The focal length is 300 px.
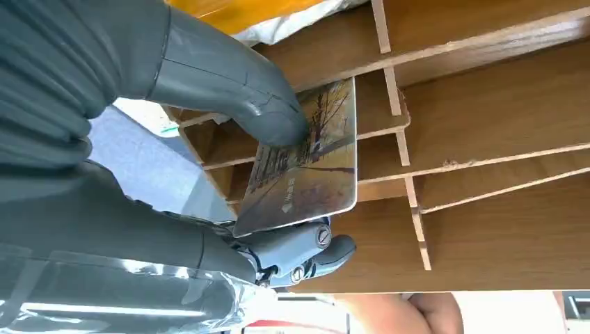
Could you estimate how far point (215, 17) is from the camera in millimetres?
118

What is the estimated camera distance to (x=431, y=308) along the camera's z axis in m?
0.583

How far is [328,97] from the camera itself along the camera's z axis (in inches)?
4.65

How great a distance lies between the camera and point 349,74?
0.112 meters
